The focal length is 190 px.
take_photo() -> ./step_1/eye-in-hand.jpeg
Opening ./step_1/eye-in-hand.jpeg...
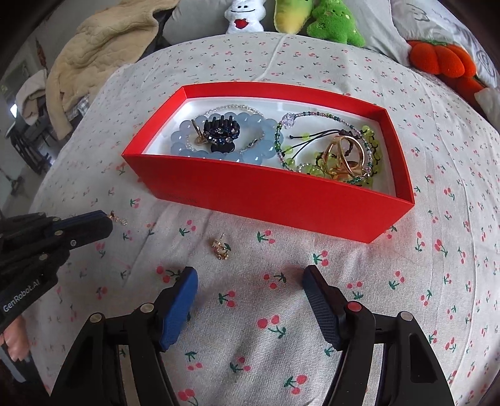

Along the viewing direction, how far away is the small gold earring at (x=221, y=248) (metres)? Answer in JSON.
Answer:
{"value_m": 0.127}
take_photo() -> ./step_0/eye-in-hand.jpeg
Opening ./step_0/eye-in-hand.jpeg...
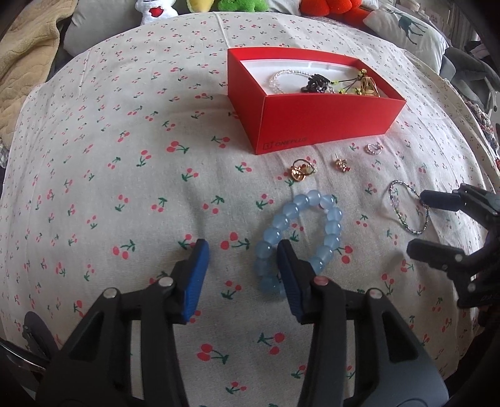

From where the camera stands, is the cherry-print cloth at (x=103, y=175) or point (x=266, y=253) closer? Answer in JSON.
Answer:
{"value": "point (x=266, y=253)"}
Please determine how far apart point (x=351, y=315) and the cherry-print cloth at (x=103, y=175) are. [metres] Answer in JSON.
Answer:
{"value_m": 0.194}
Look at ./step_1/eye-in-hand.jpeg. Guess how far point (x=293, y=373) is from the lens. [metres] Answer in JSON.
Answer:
{"value_m": 0.083}
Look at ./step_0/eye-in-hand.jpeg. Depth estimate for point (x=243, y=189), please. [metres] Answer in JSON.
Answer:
{"value_m": 0.134}
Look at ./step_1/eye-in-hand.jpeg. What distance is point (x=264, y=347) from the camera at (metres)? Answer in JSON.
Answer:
{"value_m": 0.094}
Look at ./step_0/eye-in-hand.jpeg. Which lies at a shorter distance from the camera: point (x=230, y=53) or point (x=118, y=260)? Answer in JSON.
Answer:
{"value": "point (x=118, y=260)"}
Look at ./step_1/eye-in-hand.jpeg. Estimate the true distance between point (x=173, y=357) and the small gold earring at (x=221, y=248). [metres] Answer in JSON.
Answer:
{"value_m": 0.082}
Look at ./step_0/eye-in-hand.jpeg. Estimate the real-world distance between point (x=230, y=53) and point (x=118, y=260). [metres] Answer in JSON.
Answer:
{"value_m": 0.190}
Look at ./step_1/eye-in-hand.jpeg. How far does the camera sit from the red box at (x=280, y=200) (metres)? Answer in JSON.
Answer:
{"value_m": 0.103}
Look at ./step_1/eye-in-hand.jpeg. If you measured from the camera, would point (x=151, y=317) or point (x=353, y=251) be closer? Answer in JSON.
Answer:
{"value": "point (x=151, y=317)"}
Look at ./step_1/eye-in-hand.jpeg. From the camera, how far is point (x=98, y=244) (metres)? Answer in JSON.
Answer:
{"value_m": 0.135}
